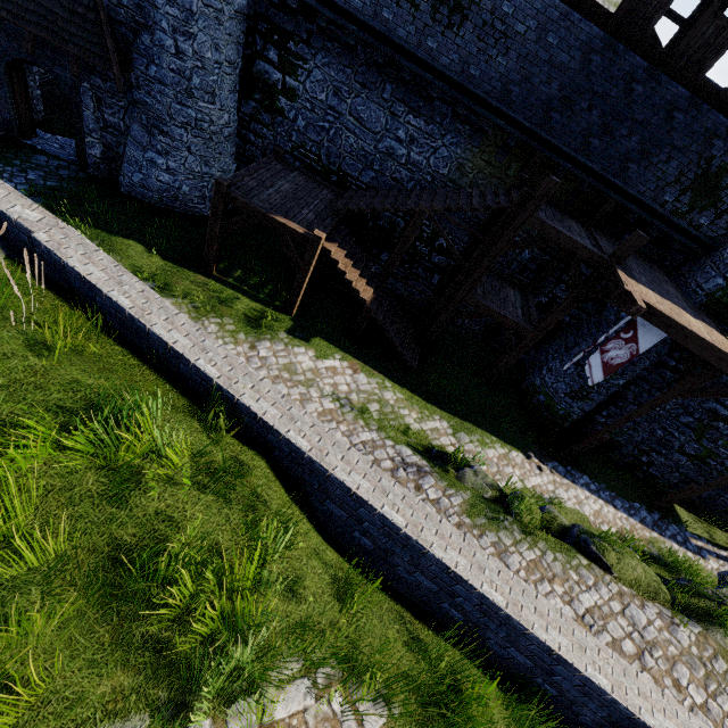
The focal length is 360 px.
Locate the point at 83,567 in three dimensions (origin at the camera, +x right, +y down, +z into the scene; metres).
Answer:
(-2.33, 1.69, 3.03)

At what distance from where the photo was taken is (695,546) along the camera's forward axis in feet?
44.8

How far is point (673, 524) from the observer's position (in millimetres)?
13984

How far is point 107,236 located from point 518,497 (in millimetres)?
14546

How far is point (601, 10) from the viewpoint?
10273mm

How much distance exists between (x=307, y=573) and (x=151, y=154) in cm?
1421

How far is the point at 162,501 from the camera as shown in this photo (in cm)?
354

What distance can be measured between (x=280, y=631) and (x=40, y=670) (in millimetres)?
1730

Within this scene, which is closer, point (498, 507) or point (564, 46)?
point (498, 507)

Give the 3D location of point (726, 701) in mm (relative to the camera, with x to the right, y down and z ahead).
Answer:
(7430, 6917, 7465)

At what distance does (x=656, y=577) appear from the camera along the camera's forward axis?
9.27m

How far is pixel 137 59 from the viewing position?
1094cm

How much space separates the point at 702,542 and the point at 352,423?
579 inches

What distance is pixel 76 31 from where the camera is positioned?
10.3m

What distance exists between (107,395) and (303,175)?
1134cm

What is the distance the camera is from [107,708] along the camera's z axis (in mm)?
2561

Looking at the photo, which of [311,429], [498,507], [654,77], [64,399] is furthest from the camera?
[654,77]

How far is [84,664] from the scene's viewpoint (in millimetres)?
2648

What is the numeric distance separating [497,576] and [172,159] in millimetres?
14833

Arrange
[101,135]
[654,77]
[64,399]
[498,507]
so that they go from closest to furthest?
[64,399] < [498,507] < [654,77] < [101,135]

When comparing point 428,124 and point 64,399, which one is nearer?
point 64,399

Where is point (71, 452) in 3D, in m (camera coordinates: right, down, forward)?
(-2.67, 0.80, 3.32)
